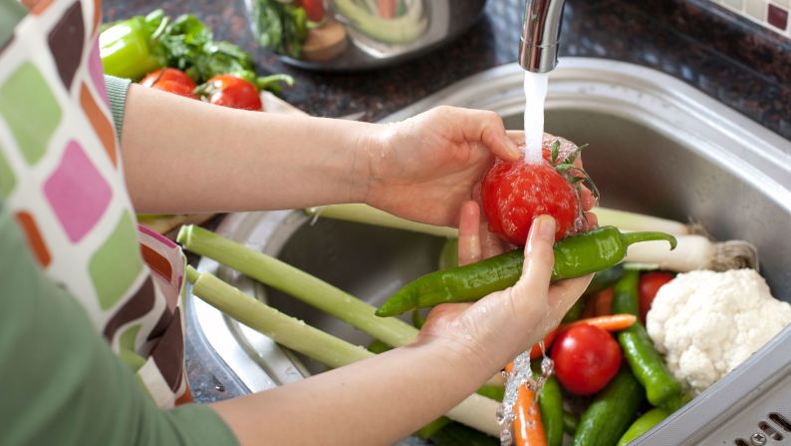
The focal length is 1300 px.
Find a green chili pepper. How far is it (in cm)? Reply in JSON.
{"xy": [511, 268], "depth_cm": 84.9}
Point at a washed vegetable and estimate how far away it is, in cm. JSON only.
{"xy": [316, 341], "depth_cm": 93.7}
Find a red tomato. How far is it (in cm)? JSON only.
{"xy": [527, 199], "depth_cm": 82.8}
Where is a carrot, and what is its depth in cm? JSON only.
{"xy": [605, 322], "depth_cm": 98.2}
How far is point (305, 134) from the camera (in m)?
0.851
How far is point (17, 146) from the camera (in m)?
0.624
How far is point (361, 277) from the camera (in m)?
1.095
